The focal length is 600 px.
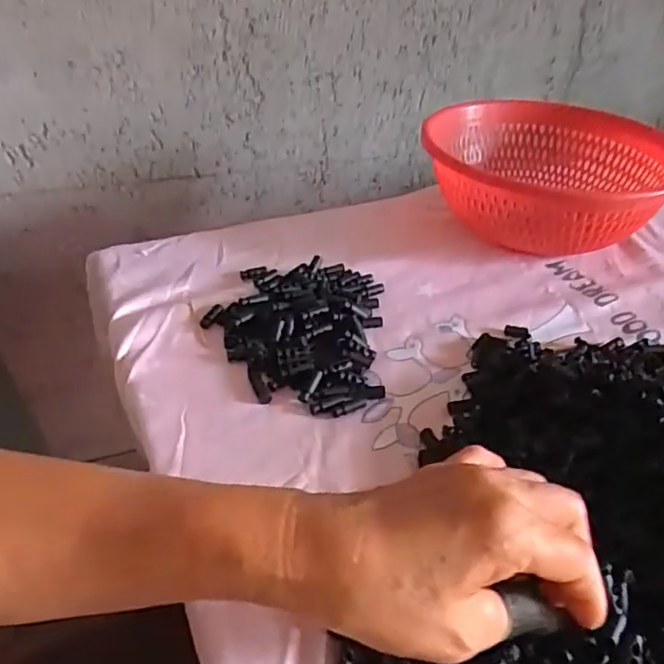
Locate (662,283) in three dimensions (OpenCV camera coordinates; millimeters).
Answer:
(311, -46, 564)

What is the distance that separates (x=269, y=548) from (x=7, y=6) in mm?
691

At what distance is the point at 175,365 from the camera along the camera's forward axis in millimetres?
456

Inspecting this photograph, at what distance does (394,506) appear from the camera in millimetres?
242

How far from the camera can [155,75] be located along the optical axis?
75.2 centimetres

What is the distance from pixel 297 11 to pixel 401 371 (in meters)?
0.55

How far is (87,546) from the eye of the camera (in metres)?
0.25

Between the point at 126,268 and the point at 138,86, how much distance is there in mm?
317

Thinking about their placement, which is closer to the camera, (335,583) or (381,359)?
(335,583)

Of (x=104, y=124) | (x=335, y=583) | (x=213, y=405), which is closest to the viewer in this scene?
(x=335, y=583)

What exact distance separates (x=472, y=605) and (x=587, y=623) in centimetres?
6.6

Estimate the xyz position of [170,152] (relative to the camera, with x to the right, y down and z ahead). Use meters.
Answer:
(-0.216, -0.239, 0.816)

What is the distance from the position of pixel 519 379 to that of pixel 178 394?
0.793ft

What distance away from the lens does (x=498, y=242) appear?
566mm

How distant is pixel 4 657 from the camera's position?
0.38m

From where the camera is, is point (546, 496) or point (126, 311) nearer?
point (546, 496)

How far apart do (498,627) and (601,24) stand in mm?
979

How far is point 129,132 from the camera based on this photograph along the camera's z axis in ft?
2.56

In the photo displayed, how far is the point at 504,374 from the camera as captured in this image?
0.43m

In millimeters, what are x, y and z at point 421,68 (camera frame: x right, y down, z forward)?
(129, -380, 880)

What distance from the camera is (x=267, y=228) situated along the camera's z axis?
626 millimetres

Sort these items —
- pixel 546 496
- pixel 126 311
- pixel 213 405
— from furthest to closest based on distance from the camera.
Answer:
pixel 126 311
pixel 213 405
pixel 546 496

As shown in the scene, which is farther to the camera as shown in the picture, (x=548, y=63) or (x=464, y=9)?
(x=548, y=63)
